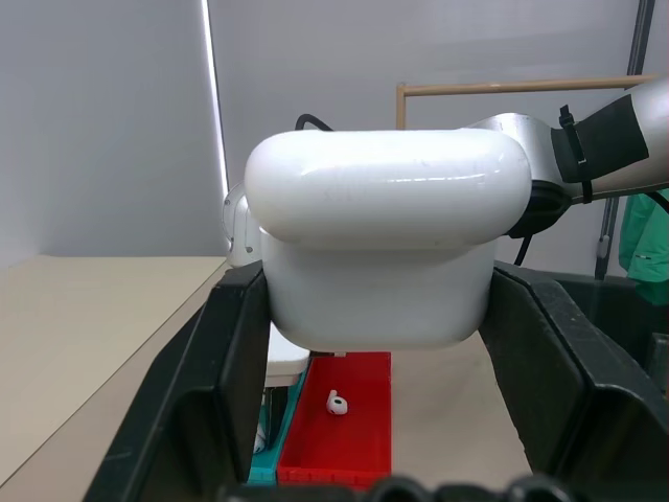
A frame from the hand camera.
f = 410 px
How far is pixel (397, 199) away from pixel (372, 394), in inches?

11.9 in

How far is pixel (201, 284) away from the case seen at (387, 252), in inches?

22.0 in

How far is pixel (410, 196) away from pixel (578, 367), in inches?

1.5 in

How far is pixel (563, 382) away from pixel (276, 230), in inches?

2.1 in

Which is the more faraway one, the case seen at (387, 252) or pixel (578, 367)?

The case seen at (387, 252)

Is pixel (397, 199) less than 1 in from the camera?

No

